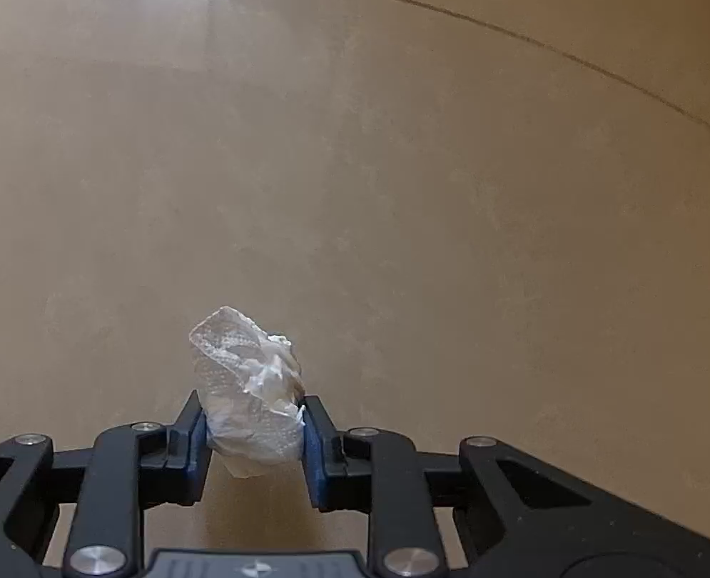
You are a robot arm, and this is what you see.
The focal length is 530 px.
Query: Report the point-to-point distance between pixel [626, 48] and the crumpled white tissue at pixel [248, 386]. No need to be exact.
Result: 33 centimeters.
Query: Do you think the crumpled white tissue at pixel [248, 386] or pixel [377, 41] is closer to the camera?
Result: The crumpled white tissue at pixel [248, 386].
Query: How far away does pixel [459, 23] sit from the point where this was shot? No need to be exact.
Result: 25 centimeters.
